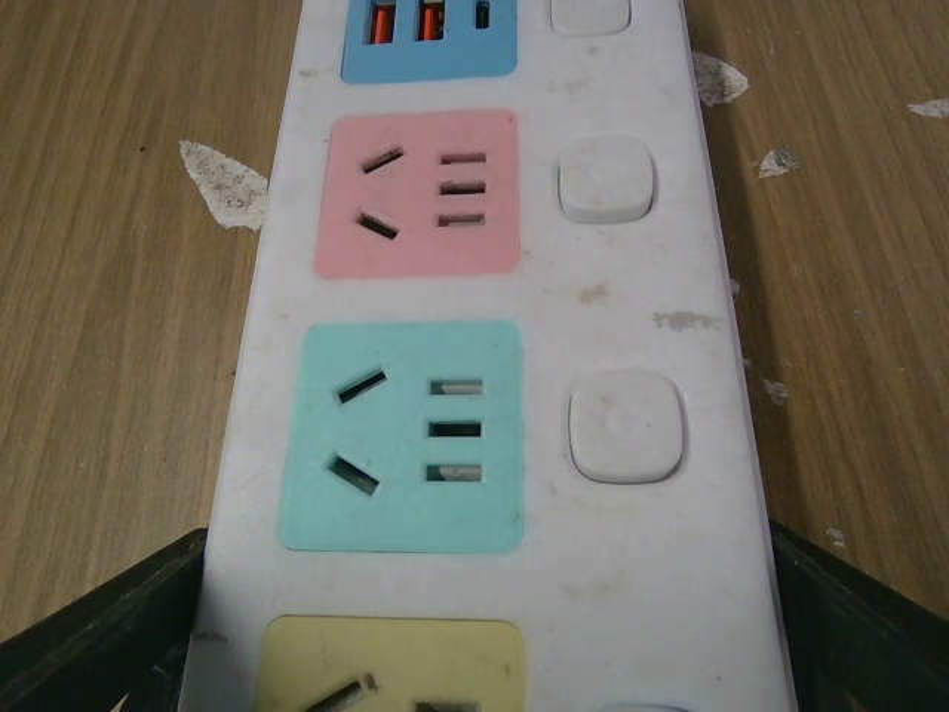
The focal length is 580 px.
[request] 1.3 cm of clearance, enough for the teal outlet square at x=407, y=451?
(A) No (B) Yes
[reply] (A)
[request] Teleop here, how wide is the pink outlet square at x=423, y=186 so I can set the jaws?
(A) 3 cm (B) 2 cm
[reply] (A)
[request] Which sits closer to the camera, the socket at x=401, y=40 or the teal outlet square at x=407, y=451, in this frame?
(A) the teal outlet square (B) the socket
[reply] (A)
